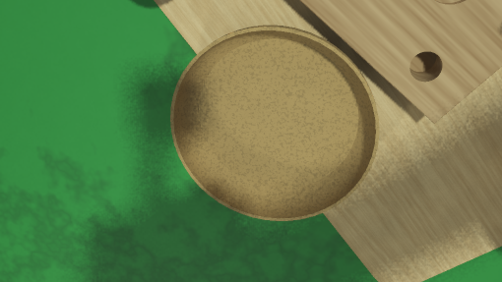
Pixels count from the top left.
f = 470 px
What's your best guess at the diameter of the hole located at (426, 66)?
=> approx. 16 mm
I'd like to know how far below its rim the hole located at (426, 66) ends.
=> approx. 18 mm
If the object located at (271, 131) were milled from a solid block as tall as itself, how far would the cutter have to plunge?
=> approx. 20 mm
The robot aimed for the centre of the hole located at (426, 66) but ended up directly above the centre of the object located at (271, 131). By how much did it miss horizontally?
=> approx. 88 mm
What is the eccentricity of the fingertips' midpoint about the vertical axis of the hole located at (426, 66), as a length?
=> approx. 59 mm
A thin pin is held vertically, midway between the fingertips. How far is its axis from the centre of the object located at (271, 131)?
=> approx. 30 mm
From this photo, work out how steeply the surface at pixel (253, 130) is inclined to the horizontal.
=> approx. 0 degrees
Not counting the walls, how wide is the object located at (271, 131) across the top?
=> approx. 113 mm
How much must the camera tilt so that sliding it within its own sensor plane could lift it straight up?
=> approx. 63 degrees
